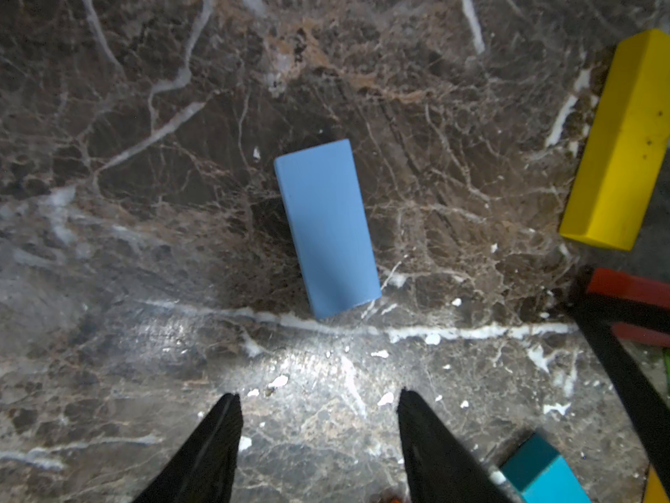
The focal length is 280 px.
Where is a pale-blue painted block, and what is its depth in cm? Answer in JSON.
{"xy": [327, 226], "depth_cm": 10.8}
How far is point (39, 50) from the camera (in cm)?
9.6
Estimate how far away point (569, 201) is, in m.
0.14
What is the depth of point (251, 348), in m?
0.12
